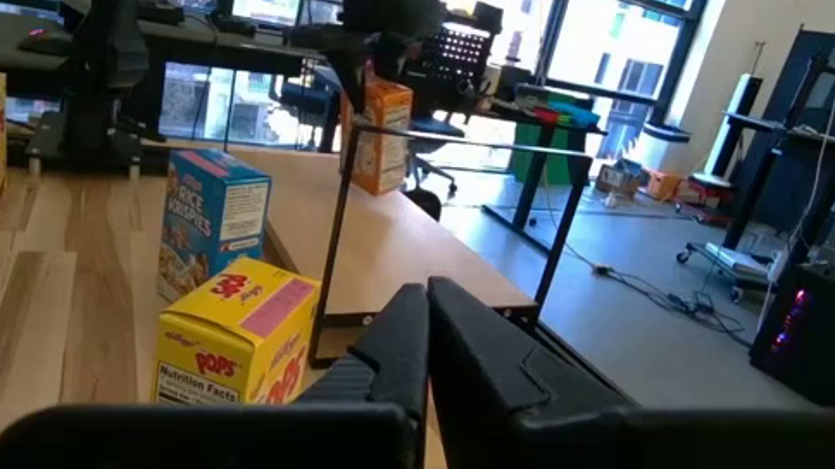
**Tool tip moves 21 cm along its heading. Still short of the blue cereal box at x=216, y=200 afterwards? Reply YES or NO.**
YES

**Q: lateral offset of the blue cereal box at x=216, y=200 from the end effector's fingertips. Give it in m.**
0.124 m to the left

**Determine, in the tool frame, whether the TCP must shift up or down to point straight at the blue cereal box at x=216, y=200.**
down

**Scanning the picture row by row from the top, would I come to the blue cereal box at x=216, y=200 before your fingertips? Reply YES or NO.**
YES

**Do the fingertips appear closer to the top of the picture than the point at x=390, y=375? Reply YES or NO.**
YES

